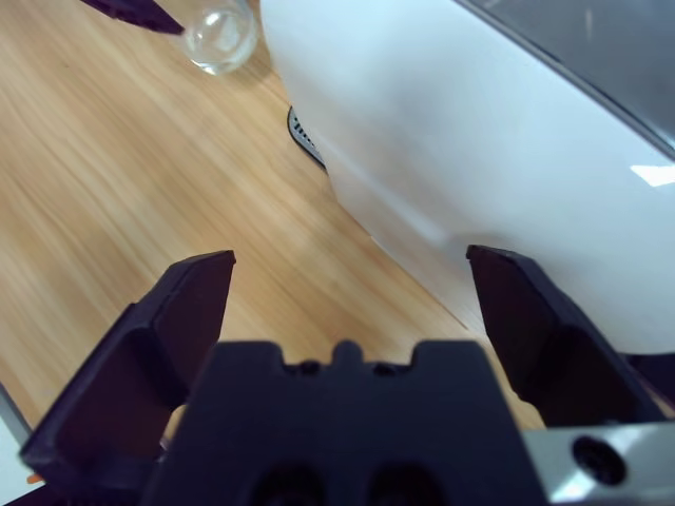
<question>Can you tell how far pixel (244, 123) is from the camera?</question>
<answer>approximately 12.7 in</answer>
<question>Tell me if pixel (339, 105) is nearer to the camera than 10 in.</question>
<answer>yes</answer>
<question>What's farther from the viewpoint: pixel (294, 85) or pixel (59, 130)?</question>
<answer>pixel (59, 130)</answer>
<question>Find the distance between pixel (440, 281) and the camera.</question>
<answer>approximately 8.7 in</answer>
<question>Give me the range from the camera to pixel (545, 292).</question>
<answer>approximately 3.2 in</answer>
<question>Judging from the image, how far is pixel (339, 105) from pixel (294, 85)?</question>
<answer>approximately 1.3 in</answer>
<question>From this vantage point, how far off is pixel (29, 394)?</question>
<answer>approximately 12.2 in</answer>
